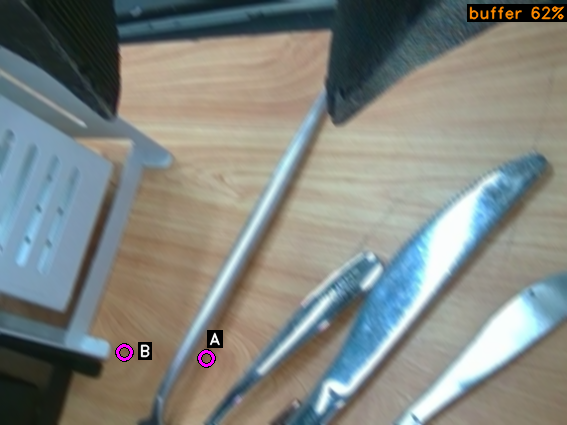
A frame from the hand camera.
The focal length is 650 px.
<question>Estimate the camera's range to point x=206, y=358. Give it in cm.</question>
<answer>27.7 centimetres</answer>
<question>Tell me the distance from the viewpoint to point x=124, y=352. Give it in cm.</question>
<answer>30.0 centimetres</answer>
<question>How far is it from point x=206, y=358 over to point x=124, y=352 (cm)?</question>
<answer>4.8 centimetres</answer>
